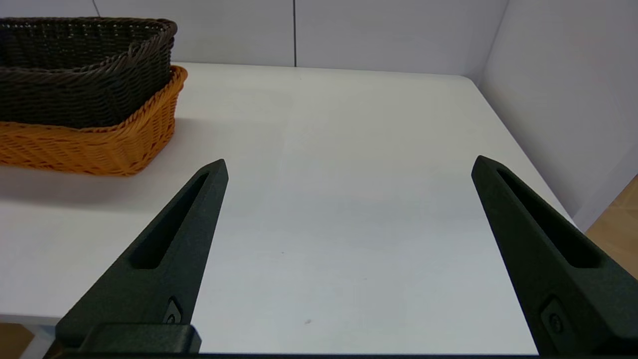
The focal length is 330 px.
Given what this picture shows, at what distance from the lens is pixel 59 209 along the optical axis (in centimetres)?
42.2

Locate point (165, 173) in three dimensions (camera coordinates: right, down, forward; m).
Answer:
(-0.182, -0.025, 0.468)

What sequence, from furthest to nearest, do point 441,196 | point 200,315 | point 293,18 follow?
point 293,18
point 441,196
point 200,315

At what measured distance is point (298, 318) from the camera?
323 millimetres

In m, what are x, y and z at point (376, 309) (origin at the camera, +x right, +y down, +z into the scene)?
(0.090, 0.124, 0.330)

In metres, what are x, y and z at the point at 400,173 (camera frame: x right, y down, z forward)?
(0.165, -0.025, 0.479)

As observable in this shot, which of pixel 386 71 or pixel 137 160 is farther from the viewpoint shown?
pixel 386 71

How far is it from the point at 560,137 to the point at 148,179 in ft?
2.09

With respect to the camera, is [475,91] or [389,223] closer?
[389,223]

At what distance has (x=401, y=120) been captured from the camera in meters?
0.59

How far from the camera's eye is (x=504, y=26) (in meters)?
0.64

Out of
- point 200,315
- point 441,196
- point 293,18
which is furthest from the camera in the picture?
point 293,18

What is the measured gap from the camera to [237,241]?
1.286 feet

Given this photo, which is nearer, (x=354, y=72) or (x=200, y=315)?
(x=200, y=315)

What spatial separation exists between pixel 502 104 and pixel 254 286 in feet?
2.05

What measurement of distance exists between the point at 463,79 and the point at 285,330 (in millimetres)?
721

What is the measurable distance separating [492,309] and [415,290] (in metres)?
0.08

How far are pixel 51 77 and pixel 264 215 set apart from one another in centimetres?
30.3

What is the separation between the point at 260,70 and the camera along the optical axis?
73.9 cm

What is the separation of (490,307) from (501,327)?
2.2 cm

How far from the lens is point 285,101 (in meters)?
0.63

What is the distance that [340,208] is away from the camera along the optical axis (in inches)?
16.79

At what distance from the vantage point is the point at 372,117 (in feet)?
1.95
